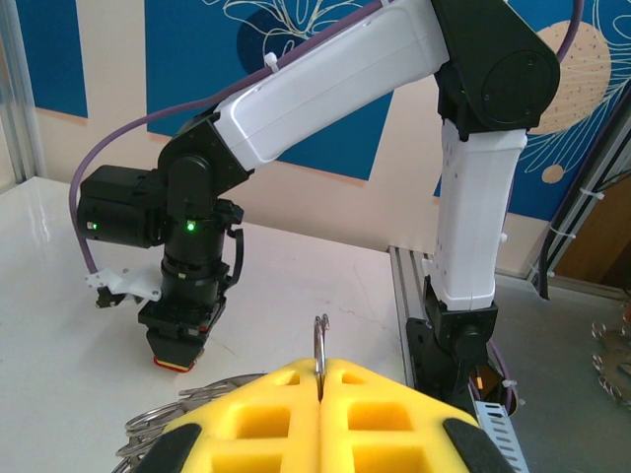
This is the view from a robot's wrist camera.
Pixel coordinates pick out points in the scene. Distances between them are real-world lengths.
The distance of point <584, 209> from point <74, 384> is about 80.3cm.
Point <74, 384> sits 40.6cm from the camera.
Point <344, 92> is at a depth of 29.1cm.
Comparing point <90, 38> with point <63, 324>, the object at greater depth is point <90, 38>.
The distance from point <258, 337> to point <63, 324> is 23.8cm.
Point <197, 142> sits 30.1cm from the camera.
